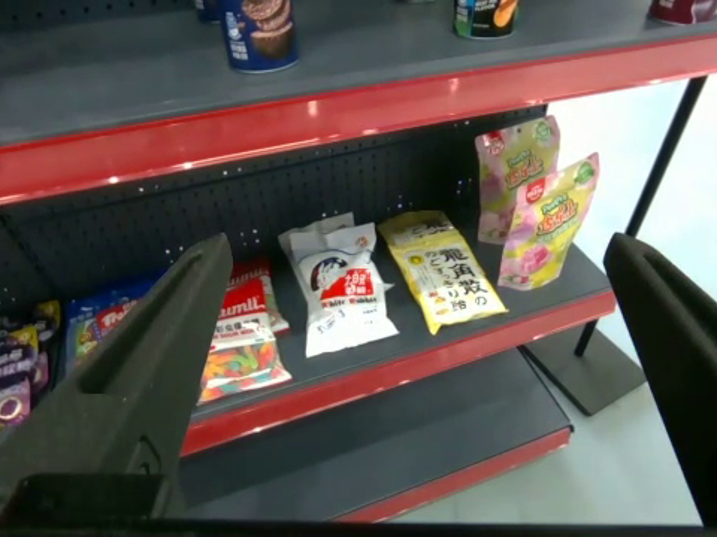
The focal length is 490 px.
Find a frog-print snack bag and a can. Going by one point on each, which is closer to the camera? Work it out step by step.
Frog-print snack bag: pixel (553, 200), depth ≈ 74.7 cm
Can: pixel (248, 23), depth ≈ 40.5 cm
Comparison: 40.5 < 74.7
Closer to the camera: can
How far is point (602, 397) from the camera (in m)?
1.36
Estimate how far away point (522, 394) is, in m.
1.20
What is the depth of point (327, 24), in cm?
53.7
